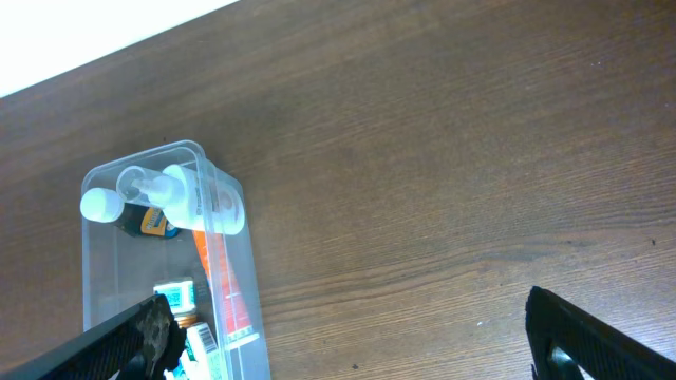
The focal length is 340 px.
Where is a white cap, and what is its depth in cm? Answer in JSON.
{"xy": [101, 204], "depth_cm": 30.5}
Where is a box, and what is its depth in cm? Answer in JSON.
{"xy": [130, 263], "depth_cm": 37.3}
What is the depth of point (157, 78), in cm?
47.2
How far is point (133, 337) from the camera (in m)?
0.071
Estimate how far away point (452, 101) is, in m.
0.375
